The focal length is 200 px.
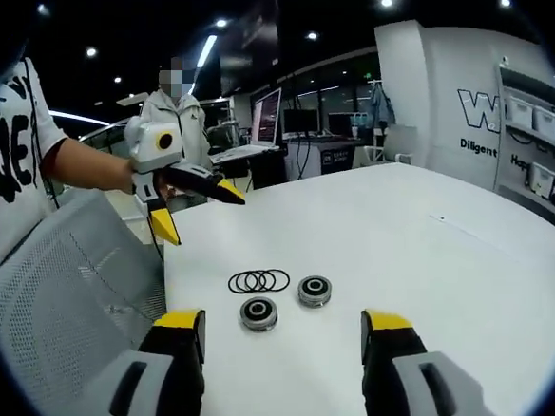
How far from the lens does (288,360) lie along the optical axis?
0.512ft

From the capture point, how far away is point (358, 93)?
9.956ft

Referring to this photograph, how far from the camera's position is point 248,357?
6.36 inches

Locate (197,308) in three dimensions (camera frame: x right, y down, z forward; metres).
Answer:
(-0.106, 0.131, 0.227)

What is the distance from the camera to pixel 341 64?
3019 millimetres

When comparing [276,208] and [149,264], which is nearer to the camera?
[149,264]

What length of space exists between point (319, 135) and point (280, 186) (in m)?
2.28

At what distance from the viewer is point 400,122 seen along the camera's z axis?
198.0 centimetres

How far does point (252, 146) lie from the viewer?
2.965 ft

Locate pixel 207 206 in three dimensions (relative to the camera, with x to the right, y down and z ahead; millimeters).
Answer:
(-206, -6, 568)

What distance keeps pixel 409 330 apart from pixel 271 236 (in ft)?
1.02

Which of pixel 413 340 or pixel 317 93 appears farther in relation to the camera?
pixel 317 93

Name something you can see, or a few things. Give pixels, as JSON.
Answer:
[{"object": "rubber rings", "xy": [259, 282]}]

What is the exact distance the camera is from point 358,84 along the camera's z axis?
116.12 inches

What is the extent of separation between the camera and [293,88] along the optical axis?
3967 mm

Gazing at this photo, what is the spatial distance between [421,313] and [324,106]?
4.28 meters

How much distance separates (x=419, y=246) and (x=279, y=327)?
28.6 cm

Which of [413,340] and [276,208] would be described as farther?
[276,208]
